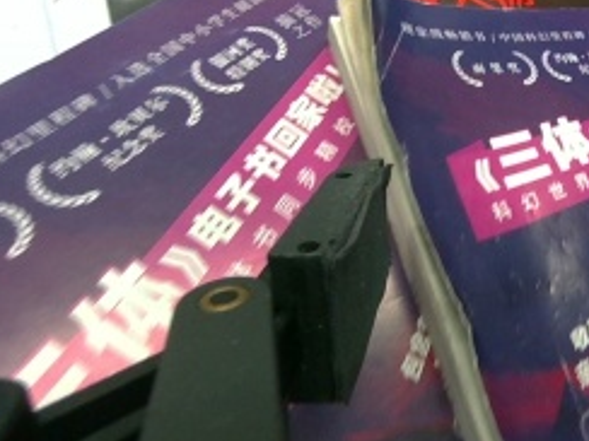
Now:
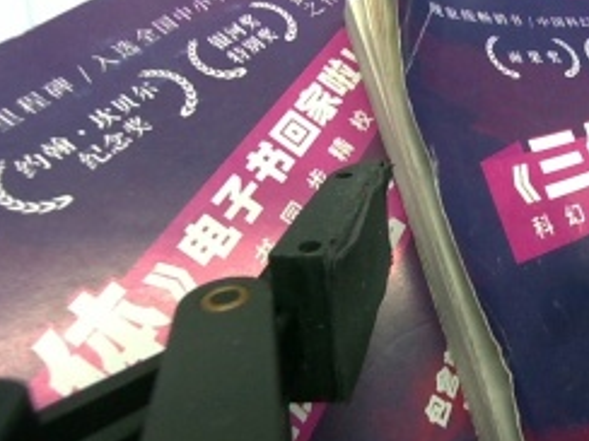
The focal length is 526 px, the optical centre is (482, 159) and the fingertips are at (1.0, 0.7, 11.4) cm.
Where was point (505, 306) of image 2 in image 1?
[466, 276]
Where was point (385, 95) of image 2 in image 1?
[363, 103]
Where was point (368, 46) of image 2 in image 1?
[348, 62]
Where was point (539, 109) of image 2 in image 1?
[500, 112]
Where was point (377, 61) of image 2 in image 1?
[357, 75]
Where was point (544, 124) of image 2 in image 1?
[504, 125]
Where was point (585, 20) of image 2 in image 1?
[543, 35]
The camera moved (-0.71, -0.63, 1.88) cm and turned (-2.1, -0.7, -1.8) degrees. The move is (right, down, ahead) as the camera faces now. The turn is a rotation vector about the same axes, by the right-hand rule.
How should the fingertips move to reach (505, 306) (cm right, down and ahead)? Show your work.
Same point in image 1: (466, 276)
Lens distortion: small
Corrected for the turn = (466, 276) rotated by (2.1, 0.7, 1.8) degrees = (469, 255)
Disparity in y = 255 - 306 = -51 px
Pixels from centre = 255 - 159 = 96 px
Depth = (focal length * move down - pixels from centre * move ahead) / disparity = (526 * (-0.63) - 96 * 1.88) / (-51) = (-331.38 - 180.48) / (-51) = -511.86 / (-51) = 10.0 cm
Right of the camera = (x - centre x) * depth / focal length = (505 - 482) * 10.0 / 526 = 0.4 cm
Down from the camera = (y - centre y) * depth / focal length = (306 - 159) * 10.0 / 526 = 2.8 cm
Offset = (right, down, depth) - fingertips = (0.4, 2.8, 10.0) - (1.0, 0.7, 11.4) = (-0.6, 2.1, -1.4) cm
Between the fingers? maybe
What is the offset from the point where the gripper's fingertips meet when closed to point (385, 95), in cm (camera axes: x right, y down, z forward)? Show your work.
Same point in image 1: (363, 103)
Lens distortion: small
Corrected for the turn = (363, 103) rotated by (2.1, 0.7, 1.8) degrees = (371, 80)
Disparity in y = 80 - 95 = -15 px
Pixels from centre = 80 - 159 = -79 px
Depth = (focal length * move down - pixels from centre * move ahead) / disparity = (526 * (-0.63) - (-79) * 1.88) / (-15) = (-331.38 - (-148.52)) / (-15) = -182.86 / (-15) = 12.2 cm
Right of the camera = (x - centre x) * depth / focal length = (385 - 482) * 12.2 / 526 = -2.2 cm
Down from the camera = (y - centre y) * depth / focal length = (95 - 159) * 12.2 / 526 = -1.5 cm
Offset = (right, down, depth) - fingertips = (-2.2, -1.5, 12.2) - (1.0, 0.7, 11.4) = (-3.2, -2.2, 0.8) cm
Between the fingers? no
